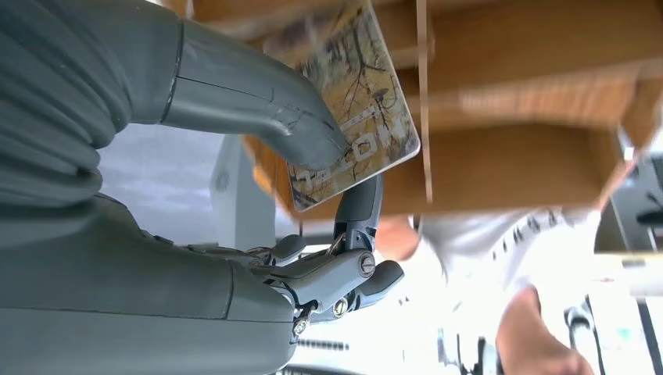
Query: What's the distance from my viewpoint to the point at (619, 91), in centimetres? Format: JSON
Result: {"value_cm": 15.7}
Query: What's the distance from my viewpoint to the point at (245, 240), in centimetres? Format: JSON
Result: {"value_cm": 113.9}
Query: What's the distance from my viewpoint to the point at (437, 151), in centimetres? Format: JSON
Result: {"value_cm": 23.7}
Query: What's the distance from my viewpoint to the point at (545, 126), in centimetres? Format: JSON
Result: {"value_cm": 21.2}
